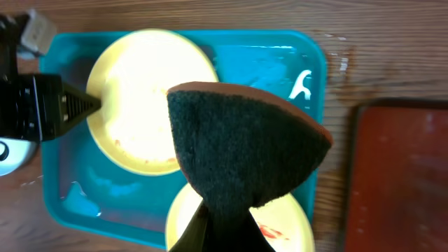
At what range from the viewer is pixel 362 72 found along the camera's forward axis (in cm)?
26.0

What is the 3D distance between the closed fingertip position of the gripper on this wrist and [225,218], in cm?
1.9

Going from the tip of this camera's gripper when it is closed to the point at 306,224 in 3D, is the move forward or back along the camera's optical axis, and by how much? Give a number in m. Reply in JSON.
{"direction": "forward", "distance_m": 0.170}

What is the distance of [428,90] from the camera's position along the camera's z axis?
0.246 meters

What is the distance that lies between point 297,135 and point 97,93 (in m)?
0.319

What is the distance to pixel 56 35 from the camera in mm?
340

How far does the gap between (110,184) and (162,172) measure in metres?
0.110

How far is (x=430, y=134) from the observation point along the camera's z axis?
246 mm

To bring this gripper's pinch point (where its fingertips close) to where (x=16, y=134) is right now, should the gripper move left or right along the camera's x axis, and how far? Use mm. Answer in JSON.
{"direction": "left", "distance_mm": 201}

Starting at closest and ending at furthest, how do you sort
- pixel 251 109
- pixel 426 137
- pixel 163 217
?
1. pixel 251 109
2. pixel 426 137
3. pixel 163 217

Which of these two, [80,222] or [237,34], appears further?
[80,222]

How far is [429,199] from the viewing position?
25.1cm

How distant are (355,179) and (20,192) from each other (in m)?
0.545

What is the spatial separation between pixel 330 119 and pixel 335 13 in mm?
124

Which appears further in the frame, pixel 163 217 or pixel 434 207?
pixel 163 217

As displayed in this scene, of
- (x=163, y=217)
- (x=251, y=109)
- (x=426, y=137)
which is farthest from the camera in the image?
(x=163, y=217)

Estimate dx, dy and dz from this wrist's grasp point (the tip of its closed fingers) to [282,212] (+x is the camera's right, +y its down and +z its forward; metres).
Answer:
(0.075, 0.074, 0.186)

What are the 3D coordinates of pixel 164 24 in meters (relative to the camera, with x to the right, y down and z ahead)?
(-0.079, -0.140, 0.313)

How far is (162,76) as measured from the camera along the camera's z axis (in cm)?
31.2

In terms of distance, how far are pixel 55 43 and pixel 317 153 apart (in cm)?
41.6

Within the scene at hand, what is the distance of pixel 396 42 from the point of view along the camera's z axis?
0.819 ft

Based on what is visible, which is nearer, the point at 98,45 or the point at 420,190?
the point at 420,190

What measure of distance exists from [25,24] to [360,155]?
0.381 m

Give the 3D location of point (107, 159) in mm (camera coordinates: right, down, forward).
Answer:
(-179, 54, 353)

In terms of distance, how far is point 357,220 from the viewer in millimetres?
271

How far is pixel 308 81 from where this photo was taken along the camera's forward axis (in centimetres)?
27.2

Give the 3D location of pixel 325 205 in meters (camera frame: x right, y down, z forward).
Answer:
(0.130, 0.100, 0.282)
